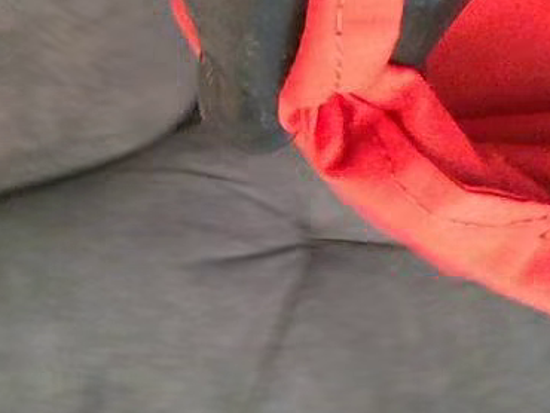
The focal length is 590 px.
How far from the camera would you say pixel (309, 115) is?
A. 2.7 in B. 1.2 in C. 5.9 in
A

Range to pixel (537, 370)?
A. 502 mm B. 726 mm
A

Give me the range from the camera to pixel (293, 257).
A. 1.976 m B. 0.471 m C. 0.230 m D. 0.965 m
B

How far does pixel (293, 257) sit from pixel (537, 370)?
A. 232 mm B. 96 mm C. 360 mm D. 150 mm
A

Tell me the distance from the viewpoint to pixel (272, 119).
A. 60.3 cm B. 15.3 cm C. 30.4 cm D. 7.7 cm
D

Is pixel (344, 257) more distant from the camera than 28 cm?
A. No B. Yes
B

